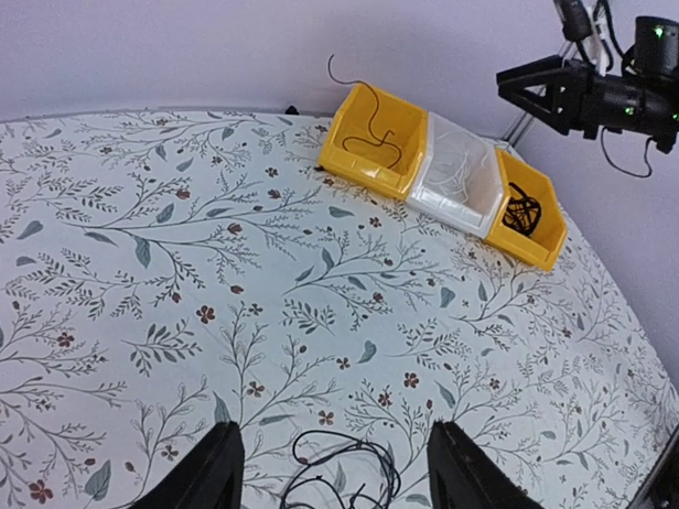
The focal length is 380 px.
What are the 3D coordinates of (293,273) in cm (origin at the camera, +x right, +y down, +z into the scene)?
(-4.6, 1.9, 37.2)

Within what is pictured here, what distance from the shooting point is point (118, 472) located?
0.682 ft

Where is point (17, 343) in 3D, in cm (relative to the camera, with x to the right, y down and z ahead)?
(-26.9, 7.5, 22.8)

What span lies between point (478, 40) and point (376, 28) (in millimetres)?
217

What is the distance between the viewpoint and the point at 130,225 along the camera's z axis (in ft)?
1.112

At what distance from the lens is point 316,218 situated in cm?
42.9

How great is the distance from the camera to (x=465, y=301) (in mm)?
427

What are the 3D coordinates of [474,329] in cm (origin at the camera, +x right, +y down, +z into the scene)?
(15.4, 8.6, 40.4)

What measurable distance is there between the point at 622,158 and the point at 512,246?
16.13 inches

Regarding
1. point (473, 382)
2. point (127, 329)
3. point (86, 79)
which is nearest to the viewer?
point (127, 329)

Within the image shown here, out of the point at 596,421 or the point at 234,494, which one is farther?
the point at 596,421

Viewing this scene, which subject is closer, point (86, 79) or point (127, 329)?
point (127, 329)

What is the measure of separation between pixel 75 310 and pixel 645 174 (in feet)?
2.961

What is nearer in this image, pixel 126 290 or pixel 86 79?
pixel 126 290

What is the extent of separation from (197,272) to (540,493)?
16.21 inches

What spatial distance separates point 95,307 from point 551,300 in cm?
56.2

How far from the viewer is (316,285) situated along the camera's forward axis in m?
0.372

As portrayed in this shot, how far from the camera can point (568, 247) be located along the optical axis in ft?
1.975

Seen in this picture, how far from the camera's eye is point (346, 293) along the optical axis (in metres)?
0.378

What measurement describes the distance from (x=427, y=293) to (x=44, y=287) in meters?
0.394

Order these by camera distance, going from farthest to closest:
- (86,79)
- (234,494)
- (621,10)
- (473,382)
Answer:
(621,10)
(86,79)
(473,382)
(234,494)

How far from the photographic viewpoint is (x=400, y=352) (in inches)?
14.00

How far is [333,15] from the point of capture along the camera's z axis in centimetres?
47.5
